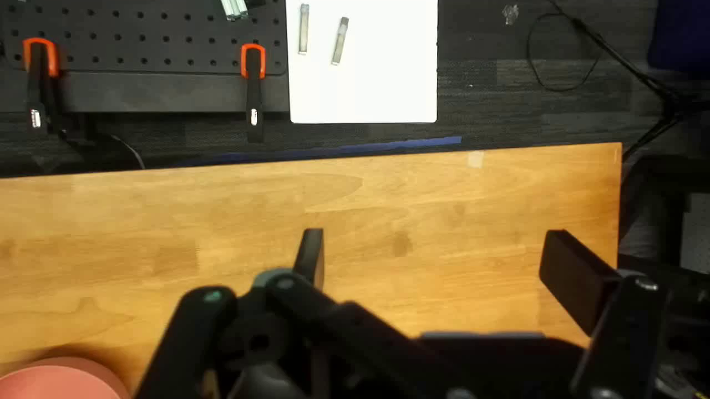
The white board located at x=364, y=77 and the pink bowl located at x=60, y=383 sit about 58 centimetres from each other.
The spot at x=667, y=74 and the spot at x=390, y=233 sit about 165 centimetres from each other.
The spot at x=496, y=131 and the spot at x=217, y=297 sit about 154 centimetres from each other.
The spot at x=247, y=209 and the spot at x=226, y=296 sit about 45 centimetres from each other.
